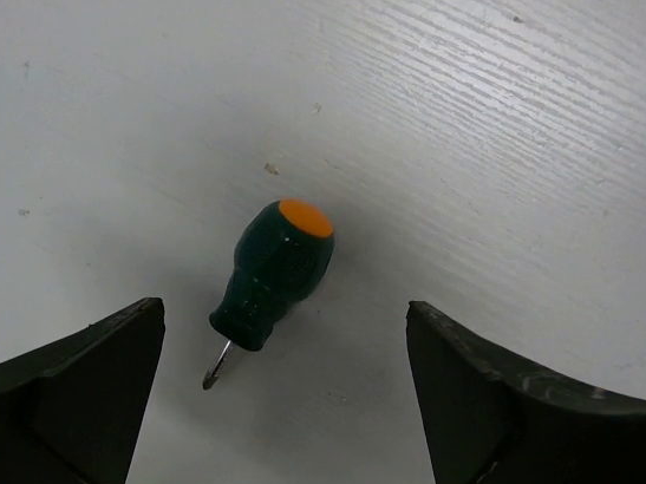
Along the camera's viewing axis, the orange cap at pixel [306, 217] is 0.166 m out.
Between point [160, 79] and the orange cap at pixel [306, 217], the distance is 0.084 m.
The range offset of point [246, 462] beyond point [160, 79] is 0.033 m.
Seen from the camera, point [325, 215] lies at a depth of 0.186 m.
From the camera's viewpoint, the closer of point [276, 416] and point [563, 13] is point [563, 13].
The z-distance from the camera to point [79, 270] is 0.209 m.
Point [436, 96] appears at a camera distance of 0.171 m.
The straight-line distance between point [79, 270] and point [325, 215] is 0.119 m.
